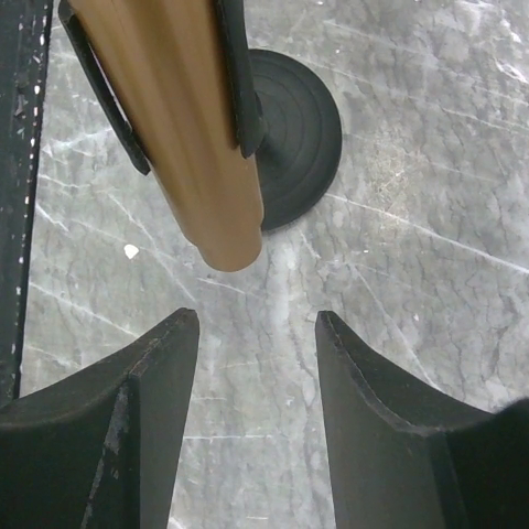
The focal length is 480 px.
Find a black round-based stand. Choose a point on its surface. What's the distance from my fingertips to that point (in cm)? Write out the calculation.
Where the fingertips would meet: at (252, 322), depth ≈ 14.9 cm
Black round-based stand: at (299, 149), depth ≈ 28.3 cm
Ahead = object depth − fingertip depth = 28.3 − 14.9 = 13.4 cm
Right of the fingertips ≈ 2.2 cm
Down from the fingertips ≈ -8.5 cm
Total distance = √(ahead² + right² + down²) = √(13.4² + 2.2² + (-8.5)²) = 16.0 cm
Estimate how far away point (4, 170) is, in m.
0.33
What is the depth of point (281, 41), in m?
0.31
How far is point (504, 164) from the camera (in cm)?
27.9
